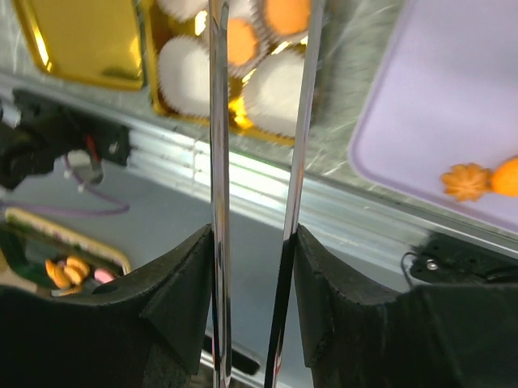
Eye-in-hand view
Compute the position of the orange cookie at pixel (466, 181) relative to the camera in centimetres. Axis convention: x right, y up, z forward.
(19.4, 1.0, 30.4)
